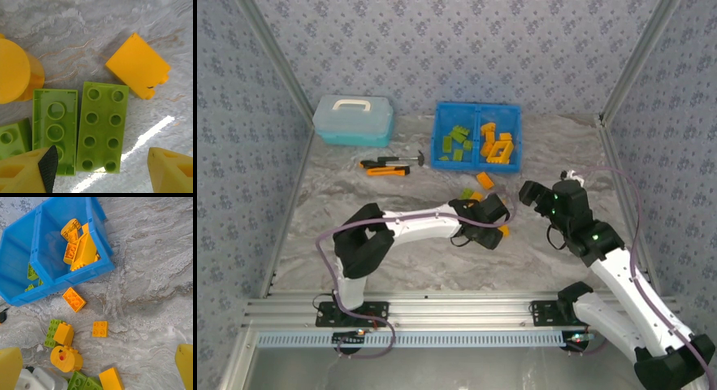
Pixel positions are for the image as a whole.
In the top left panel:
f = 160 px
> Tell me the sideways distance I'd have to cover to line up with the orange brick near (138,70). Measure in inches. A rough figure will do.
1 to the right
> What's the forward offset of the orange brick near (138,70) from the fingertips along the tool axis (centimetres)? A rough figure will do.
4
